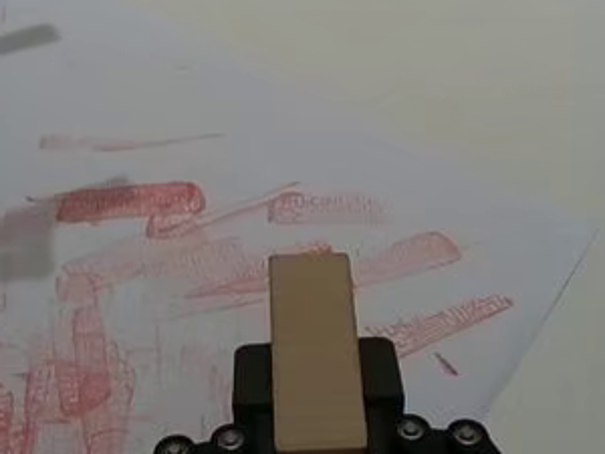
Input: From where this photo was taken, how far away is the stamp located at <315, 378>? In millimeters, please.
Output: 158 mm
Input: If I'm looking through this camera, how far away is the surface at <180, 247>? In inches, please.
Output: 8.8 in
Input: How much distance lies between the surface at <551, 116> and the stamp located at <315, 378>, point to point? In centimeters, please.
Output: 14.8 cm
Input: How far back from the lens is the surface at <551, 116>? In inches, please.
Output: 10.4 in
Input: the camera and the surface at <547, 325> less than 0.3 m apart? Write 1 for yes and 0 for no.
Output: 1
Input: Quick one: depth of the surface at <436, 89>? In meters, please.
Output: 0.270 m
